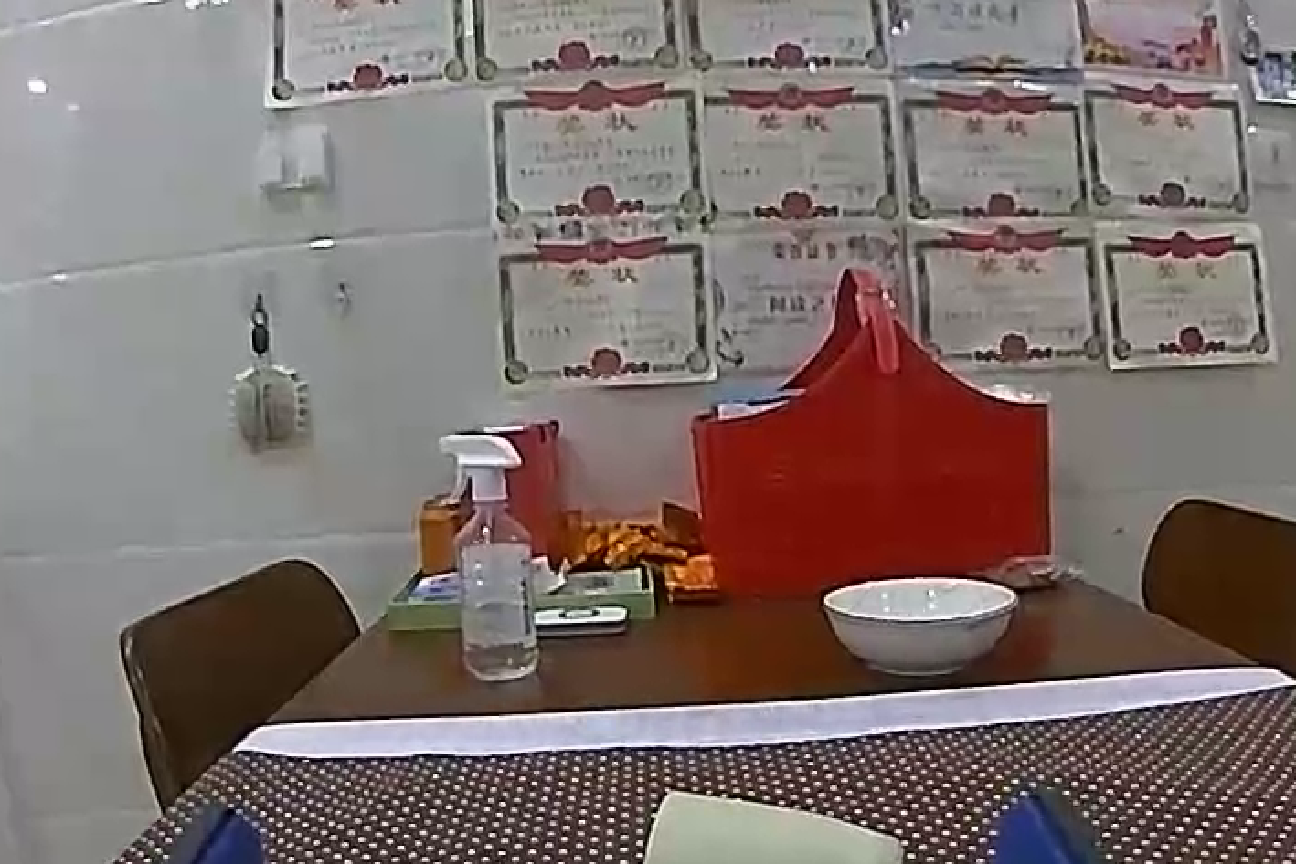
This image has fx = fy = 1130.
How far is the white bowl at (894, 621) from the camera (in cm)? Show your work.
Real size ≈ 15.0 cm
Opposite edges: (830, 626), (1006, 626)
Apparent size = 1006 − 830 = 176 px
Distance = focal length × real size ÷ apparent size = 1130 × 15.0 ÷ 176 = 96.3 cm
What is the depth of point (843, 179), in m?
1.437
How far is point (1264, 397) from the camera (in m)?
1.471
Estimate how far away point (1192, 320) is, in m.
1.458
